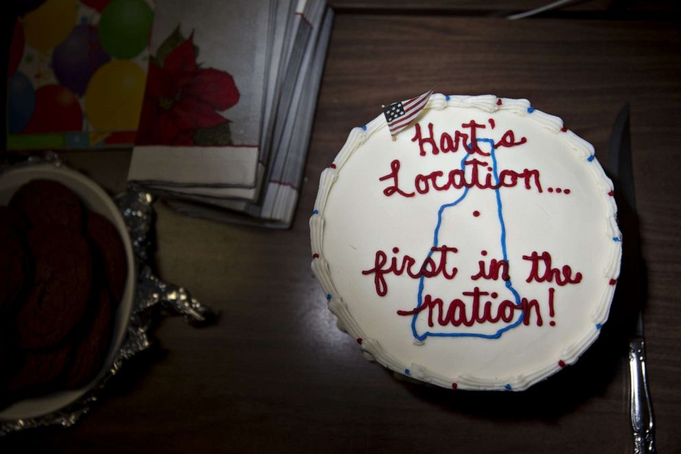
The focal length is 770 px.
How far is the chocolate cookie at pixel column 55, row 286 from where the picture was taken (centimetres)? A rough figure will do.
62 cm
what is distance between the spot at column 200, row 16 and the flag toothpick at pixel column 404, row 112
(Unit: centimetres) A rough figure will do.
22 cm
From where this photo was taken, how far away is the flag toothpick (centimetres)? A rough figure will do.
58 cm
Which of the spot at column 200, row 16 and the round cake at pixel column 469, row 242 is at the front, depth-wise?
The round cake at pixel column 469, row 242
